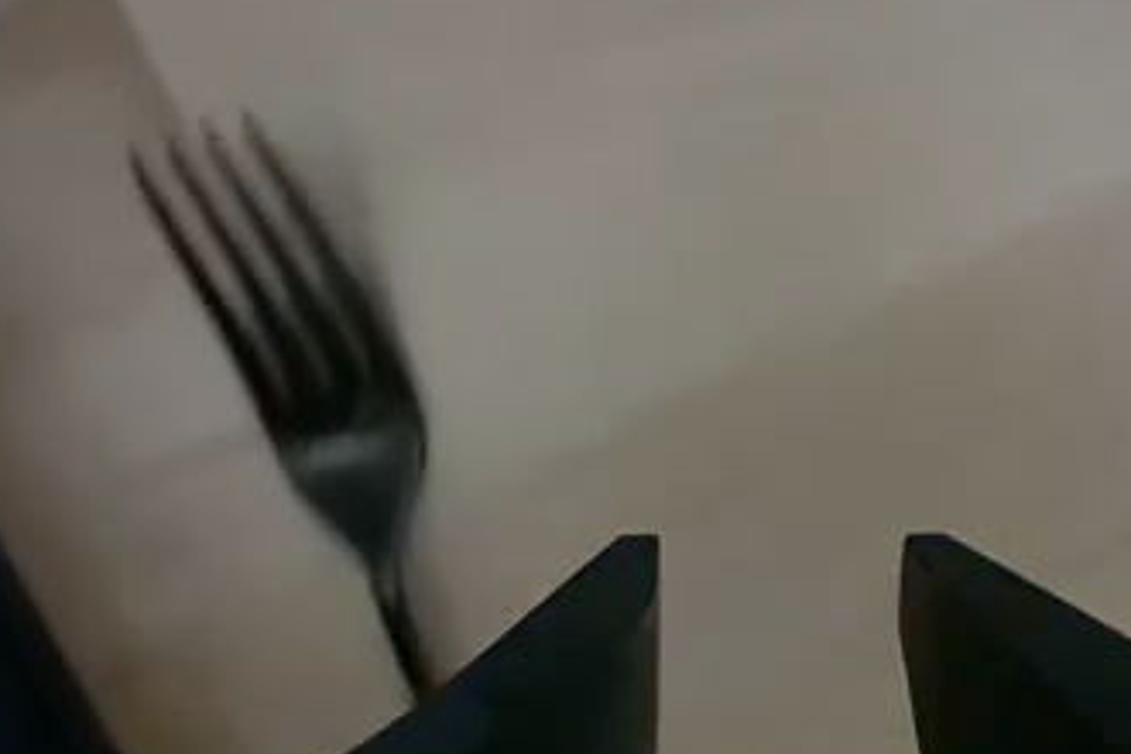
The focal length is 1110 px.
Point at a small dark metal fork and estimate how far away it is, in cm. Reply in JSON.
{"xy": [299, 330], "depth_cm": 15.9}
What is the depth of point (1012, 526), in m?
0.16
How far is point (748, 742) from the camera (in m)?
0.17
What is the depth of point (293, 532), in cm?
16.5
